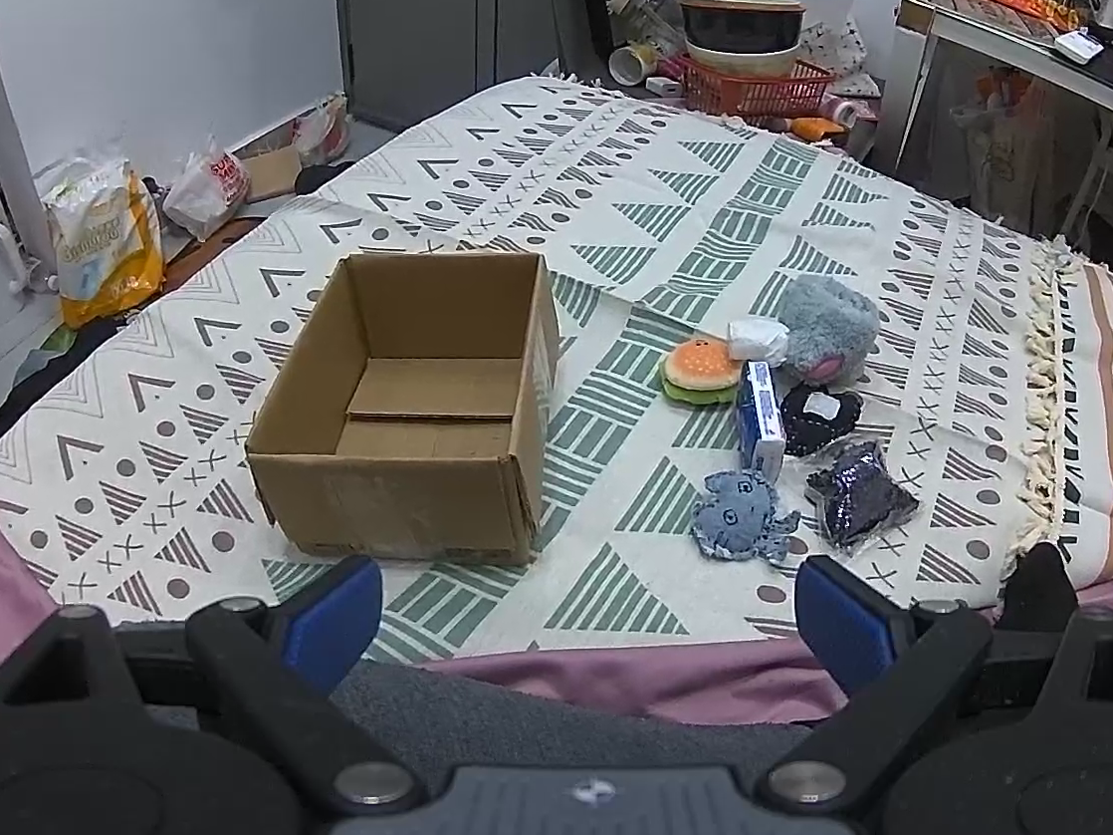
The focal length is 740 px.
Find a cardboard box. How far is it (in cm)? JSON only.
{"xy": [397, 436], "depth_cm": 50.9}
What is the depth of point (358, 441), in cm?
50.6
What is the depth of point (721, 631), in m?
0.402
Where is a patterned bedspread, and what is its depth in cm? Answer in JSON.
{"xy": [668, 225], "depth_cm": 70.8}
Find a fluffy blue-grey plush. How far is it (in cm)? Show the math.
Pixel: (834, 329)
Opposite edges: (779, 304), (866, 358)
Apparent size = sqrt((866 - 779)^2 + (358 - 304)^2) = 102 px
True size: about 7.5 cm
Distance = focal length * true size / apparent size = 740 * 7.5 / 102 = 54.4 cm
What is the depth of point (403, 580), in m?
0.417
